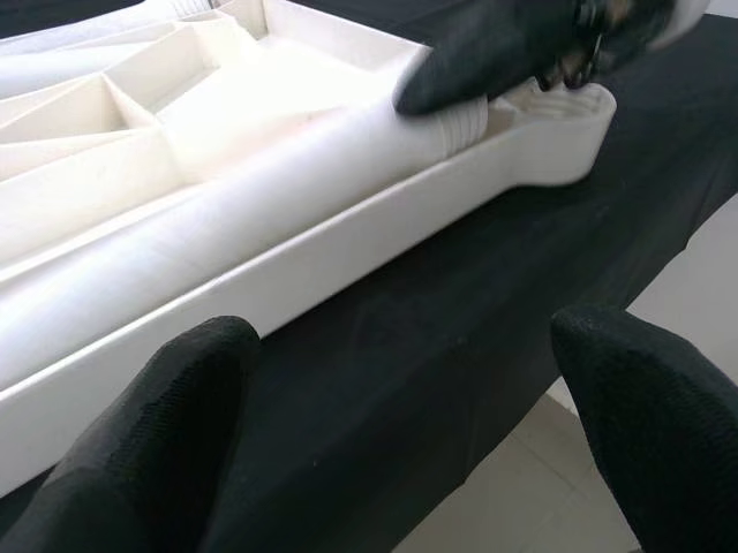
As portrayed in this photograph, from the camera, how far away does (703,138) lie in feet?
0.92

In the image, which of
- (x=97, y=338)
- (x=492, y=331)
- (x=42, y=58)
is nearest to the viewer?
(x=97, y=338)

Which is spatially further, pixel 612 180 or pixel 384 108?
pixel 612 180

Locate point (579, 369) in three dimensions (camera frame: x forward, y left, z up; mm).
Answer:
(87, -38, -17)

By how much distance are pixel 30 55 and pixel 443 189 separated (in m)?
0.30

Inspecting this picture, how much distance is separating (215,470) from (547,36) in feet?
0.56

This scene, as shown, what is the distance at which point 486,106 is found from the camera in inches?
7.85

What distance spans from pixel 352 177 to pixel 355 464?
4.24 inches

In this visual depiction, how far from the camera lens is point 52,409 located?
0.14 meters

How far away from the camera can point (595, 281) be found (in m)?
0.23

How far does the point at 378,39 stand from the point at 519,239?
17.9cm

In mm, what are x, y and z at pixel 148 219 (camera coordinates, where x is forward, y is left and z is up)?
(160, 76, 20)

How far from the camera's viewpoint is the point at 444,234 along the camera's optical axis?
0.23m

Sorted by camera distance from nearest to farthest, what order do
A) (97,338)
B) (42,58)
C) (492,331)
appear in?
(97,338), (492,331), (42,58)

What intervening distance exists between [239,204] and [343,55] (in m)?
0.22

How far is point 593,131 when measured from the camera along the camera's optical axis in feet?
0.73

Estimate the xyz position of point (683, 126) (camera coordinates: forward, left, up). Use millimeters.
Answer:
(289, -192, 94)

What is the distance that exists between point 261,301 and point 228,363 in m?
0.10

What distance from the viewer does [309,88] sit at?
320 millimetres

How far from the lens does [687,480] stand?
6.4 cm

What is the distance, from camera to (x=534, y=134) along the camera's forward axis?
0.22m

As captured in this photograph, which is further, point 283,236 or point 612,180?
point 612,180
